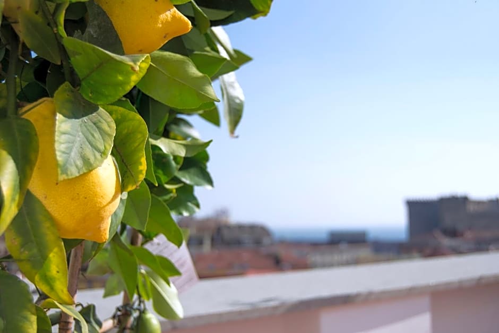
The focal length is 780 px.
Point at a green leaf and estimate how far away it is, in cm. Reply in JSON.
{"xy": [39, 249], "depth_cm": 47.7}
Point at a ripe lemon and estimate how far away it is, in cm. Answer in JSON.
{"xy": [72, 194], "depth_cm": 48.2}
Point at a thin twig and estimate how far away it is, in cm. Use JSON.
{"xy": [11, 74], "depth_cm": 49.4}
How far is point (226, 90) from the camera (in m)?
0.70
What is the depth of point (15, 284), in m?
0.49
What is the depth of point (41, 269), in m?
0.48
